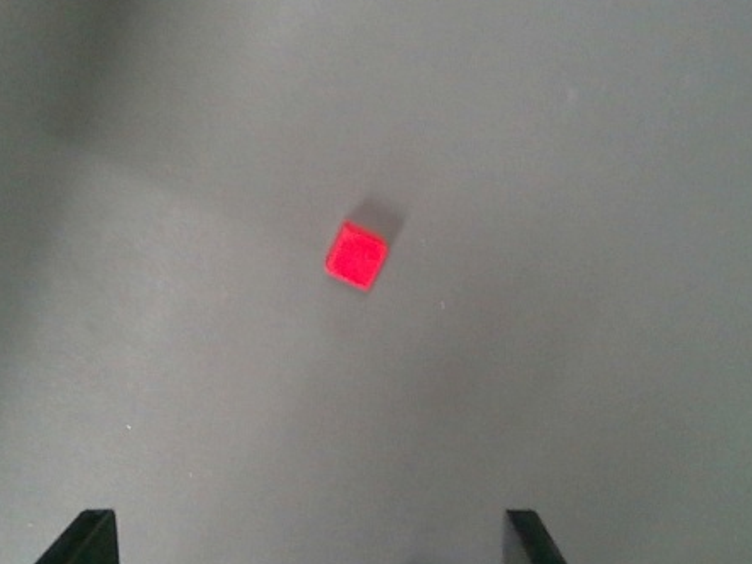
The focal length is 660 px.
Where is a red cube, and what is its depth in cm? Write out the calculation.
Location: (357, 257)
Edges: (345, 280), (368, 231)
Size in the image = √((368 − 345)² + (280 − 231)²) = 54 px
Physical size ≈ 4.3 cm
Depth = focal length × physical size / size in the image = 660 × 4.3 / 54 = 52.6 cm
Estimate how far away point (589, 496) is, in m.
0.615
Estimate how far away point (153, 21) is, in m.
0.465
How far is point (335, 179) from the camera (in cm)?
50.8
